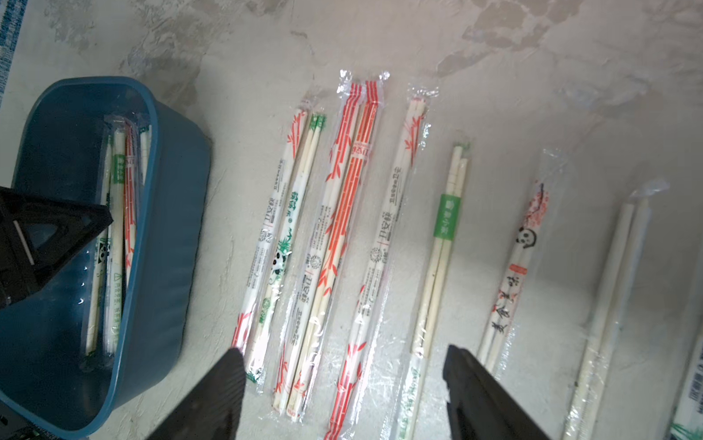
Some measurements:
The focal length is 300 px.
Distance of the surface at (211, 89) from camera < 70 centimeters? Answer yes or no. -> yes
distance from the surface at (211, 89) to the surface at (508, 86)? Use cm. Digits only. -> 25.4
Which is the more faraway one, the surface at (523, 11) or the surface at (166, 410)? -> surface at (166, 410)
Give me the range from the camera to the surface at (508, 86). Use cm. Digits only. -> 19.7
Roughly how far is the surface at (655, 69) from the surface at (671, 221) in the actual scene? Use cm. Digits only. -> 8.3
